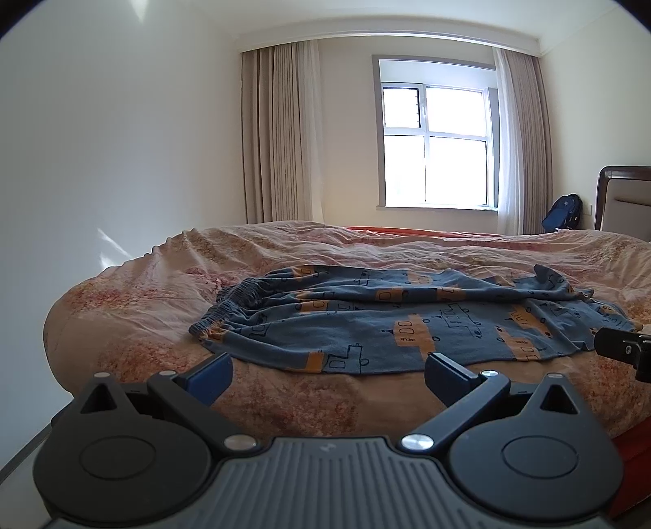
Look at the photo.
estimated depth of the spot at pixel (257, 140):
2.71 metres
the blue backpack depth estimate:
2.00 metres
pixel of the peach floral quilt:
(142, 293)
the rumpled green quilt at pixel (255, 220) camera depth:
Not visible
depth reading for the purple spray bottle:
Purple spray bottle not found
